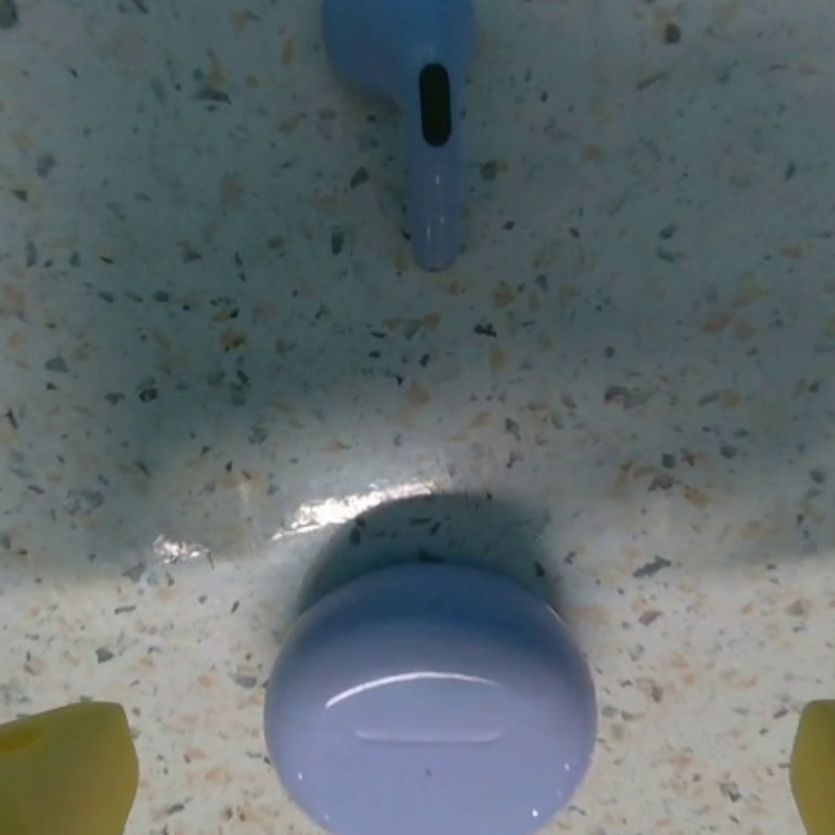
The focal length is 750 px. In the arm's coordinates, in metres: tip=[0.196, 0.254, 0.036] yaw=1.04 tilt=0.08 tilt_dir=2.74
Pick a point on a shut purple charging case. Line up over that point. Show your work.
Shut purple charging case: at (429, 707)
Spot straight below the gripper: (462, 697)
Gap right in the picture ≈ -0.005 m
Gap up in the picture ≈ -0.002 m
Picture right, in the arm's axes = (cos(yaw), sin(yaw)) = (cos(1.04), sin(1.04)) = (0.506, 0.862)
Picture up, in the arm's axes = (-sin(yaw), cos(yaw)) = (-0.862, 0.506)
Move = gap right × picture right + gap up × picture up = -0.005 × (0.506, 0.862) + (-0.002) × (-0.862, 0.506) = (-0.001, -0.005) m
New position = tip + move = (0.196, 0.254) + (-0.001, -0.005) = (0.195, 0.249) m
Distance to move = √((-0.001)² + (-0.005)²) = 0.005 m
Lined up to begin with (within 0.02 m)? 0.005 < 0.02, so yes
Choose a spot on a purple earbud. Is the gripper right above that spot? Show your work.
Purple earbud: at (416, 90)
Spot straight below the gripper: (462, 697)
Gap right in the picture ≈ -0.004 m
Gap up in the picture ≈ 0.073 m
Picture right, in the arm's axes = (cos(yaw), sin(yaw)) = (cos(1.04), sin(1.04)) = (0.506, 0.862)
Picture up, in the arm's axes = (-sin(yaw), cos(yaw)) = (-0.862, 0.506)
Move = gap right × picture right + gap up × picture up = -0.004 × (0.506, 0.862) + 0.073 × (-0.862, 0.506) = (-0.065, 0.033) m
New position = tip + move = (0.196, 0.254) + (-0.065, 0.033) = (0.131, 0.287) m
Distance to move = √((-0.065)² + 0.033²) = 0.073 m
Lined up (within 0.02 m)? 0.073 ≥ 0.02, so no
